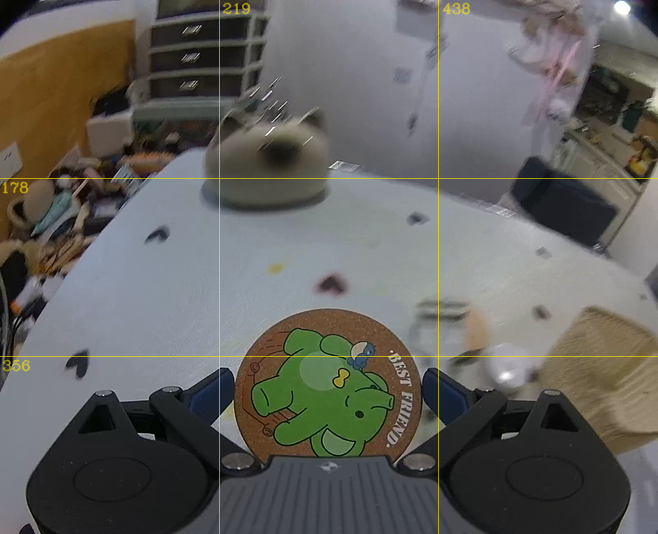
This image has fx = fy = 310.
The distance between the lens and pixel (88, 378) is 7.6 inches.
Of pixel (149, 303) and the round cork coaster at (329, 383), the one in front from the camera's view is the round cork coaster at (329, 383).
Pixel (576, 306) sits 14.6 inches from the camera.
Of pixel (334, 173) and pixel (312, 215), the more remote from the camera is pixel (334, 173).
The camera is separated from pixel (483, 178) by 41.5 inches.
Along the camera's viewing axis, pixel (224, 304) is 10.9 inches out.
